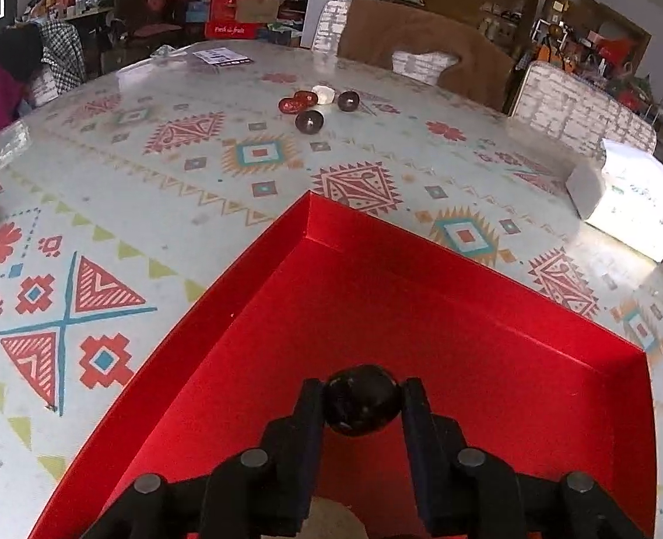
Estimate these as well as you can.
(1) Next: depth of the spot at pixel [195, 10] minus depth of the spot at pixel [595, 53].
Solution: Approximately 22.5 inches.
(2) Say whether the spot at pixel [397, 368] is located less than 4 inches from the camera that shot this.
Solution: No.
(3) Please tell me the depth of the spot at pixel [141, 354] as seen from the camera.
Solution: Approximately 6.1 inches.
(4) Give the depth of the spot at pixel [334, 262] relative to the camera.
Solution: Approximately 8.2 inches.
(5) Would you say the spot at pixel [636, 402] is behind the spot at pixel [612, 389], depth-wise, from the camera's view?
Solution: No.
